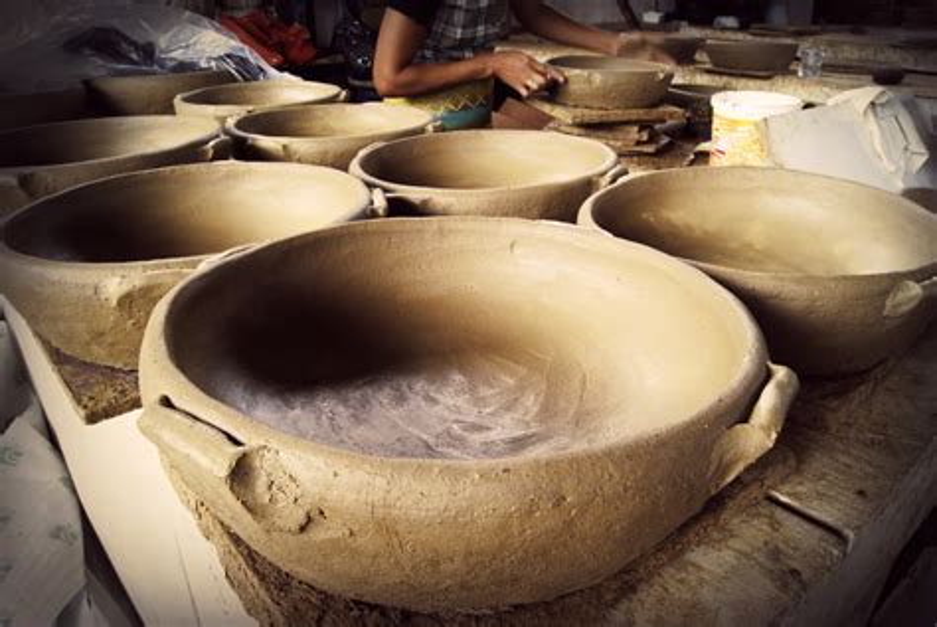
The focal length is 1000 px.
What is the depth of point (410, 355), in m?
0.759
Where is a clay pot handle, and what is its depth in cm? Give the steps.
Location: (754, 430)
Edge pixels: (710, 491), (793, 372)
Size in the image = sqrt((793 - 710)**2 + (491 - 372)**2) = 145 px
Physical size ~ 7.7 cm
Depth = focal length * physical size / size in the image = 1000 * 7.7 / 145 = 53.1 cm
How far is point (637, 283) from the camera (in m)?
0.680
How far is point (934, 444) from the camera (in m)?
0.688
